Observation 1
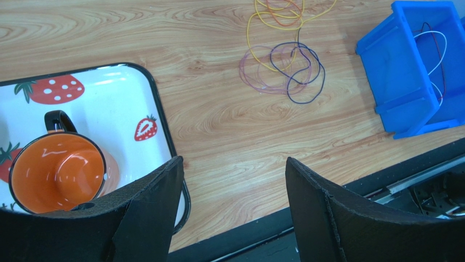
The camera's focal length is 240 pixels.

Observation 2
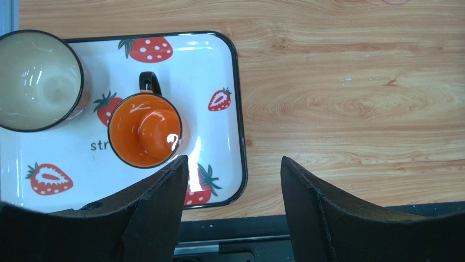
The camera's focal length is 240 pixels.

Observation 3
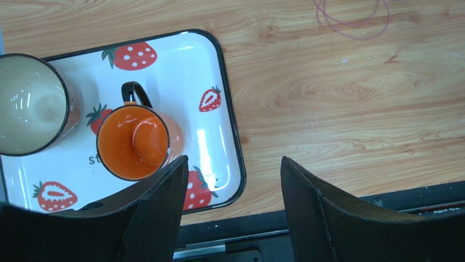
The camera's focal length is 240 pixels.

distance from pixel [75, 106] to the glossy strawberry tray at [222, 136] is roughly 0.204 meters
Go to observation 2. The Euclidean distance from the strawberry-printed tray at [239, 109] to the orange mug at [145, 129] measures 0.146 meters.
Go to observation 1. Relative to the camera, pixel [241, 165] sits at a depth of 0.390 meters.
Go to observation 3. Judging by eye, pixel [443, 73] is 0.364 meters from the camera.
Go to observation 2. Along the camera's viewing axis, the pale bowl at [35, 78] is 0.333 meters out.
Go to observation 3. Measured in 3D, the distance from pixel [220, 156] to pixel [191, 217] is 0.105 meters.
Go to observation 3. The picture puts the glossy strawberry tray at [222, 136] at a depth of 0.358 meters.
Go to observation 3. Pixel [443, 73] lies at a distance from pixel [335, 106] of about 0.177 meters.
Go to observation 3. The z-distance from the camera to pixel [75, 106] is 0.312 meters.
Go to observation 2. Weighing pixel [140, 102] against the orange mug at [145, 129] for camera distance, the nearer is pixel [140, 102].
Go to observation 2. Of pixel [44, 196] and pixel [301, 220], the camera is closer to pixel [301, 220].
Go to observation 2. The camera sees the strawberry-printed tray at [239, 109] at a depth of 0.365 meters.
